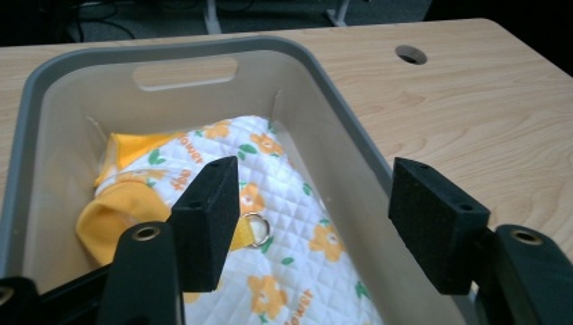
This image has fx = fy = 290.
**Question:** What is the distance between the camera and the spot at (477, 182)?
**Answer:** Approx. 29.9 cm.

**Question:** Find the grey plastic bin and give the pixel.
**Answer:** (338, 110)

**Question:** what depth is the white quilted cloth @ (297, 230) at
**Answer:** Approx. 20.4 cm.

